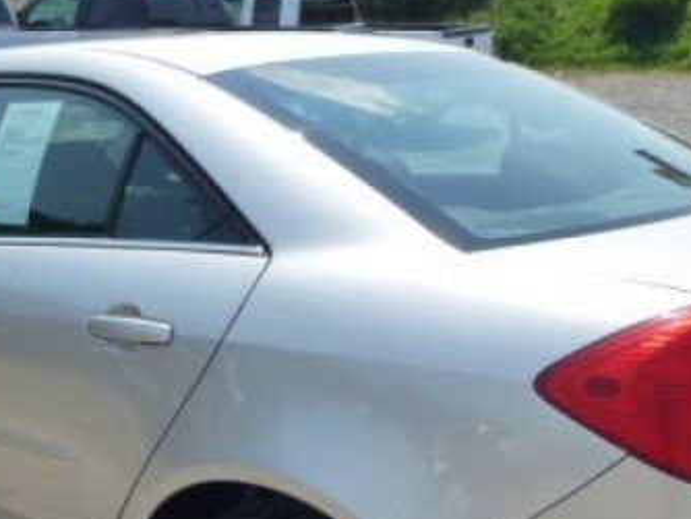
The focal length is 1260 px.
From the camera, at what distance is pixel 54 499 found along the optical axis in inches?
116

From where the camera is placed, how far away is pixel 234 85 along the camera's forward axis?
2.95m

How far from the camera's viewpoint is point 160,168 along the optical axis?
2.86 metres

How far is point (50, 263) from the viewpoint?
2.95 meters

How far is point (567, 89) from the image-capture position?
3.60 m

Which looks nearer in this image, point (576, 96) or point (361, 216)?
point (361, 216)

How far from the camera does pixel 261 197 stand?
264 cm

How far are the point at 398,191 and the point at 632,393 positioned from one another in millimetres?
745

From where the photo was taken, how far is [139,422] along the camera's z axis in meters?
2.68

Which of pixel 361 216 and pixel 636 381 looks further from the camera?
pixel 361 216

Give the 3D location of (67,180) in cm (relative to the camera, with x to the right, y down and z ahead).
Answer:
(-67, -19, 307)

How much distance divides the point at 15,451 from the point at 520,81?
166 centimetres

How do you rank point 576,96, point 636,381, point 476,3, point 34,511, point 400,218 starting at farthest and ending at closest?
1. point 476,3
2. point 576,96
3. point 34,511
4. point 400,218
5. point 636,381

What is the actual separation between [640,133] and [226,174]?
4.10 ft

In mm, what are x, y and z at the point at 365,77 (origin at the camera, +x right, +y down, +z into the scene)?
(48, -443, 3168)

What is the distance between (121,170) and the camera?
294 centimetres

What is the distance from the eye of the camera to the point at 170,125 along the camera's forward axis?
285cm

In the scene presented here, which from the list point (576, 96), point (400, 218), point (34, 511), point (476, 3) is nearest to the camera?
point (400, 218)

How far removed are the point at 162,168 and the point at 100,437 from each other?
0.61m

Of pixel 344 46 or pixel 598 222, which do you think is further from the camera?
pixel 344 46

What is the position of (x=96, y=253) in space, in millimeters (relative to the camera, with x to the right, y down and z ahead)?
(-566, -13, 2878)

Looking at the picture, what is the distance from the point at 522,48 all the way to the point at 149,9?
16579mm

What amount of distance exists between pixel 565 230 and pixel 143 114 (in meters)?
1.00
